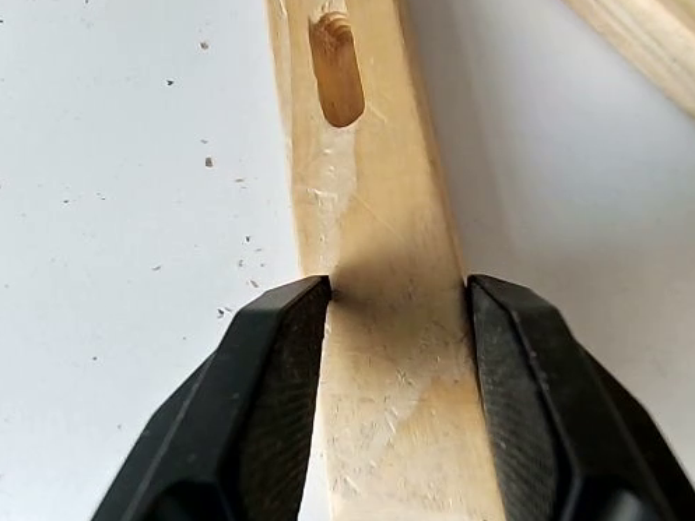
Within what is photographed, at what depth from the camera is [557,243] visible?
120 mm

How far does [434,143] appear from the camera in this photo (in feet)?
0.34

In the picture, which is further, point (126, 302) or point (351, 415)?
point (126, 302)

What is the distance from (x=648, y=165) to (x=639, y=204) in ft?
0.04

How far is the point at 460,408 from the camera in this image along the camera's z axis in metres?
0.09

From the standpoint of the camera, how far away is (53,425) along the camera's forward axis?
0.430 feet

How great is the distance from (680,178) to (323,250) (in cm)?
10.8

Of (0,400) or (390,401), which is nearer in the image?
(390,401)

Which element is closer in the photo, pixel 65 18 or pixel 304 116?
pixel 304 116

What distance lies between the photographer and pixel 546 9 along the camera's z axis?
0.14 meters

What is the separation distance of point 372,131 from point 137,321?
90mm

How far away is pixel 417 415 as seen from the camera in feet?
0.30

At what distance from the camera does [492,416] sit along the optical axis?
0.254 ft

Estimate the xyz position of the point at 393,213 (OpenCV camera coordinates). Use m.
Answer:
(0.011, -0.012, 0.102)

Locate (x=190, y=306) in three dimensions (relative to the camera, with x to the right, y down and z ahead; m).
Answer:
(-0.047, 0.014, 0.133)

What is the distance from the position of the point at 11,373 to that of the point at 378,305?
11.6 centimetres

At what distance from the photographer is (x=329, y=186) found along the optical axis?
0.11 m

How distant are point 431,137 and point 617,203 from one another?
2.46 inches

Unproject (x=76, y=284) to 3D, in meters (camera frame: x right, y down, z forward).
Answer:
(-0.083, 0.007, 0.140)

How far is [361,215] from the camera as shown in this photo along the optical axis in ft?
0.34

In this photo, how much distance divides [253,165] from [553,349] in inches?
4.26
